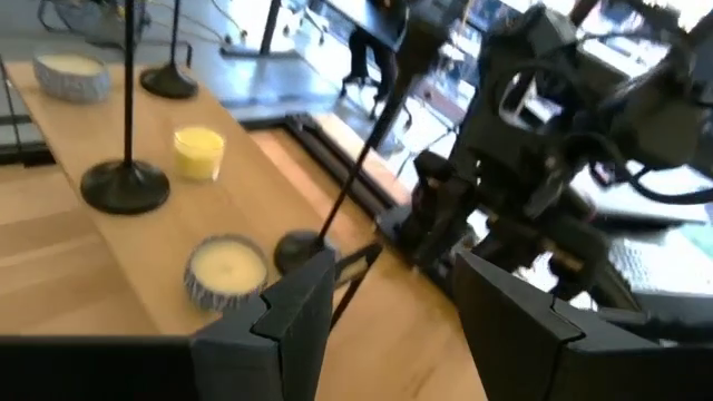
[request] Suppose wrapping paper unrolled sideways across the frame reached the round candle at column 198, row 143 first and the blue patterned cup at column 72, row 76 second. Which edge, left or right, did it start at?
A) left B) right
[reply] B)
[request] In a horizontally mirrored copy of this shot, the blue patterned cup sits on which side of the round candle, right or left?
A) left B) right
[reply] B)
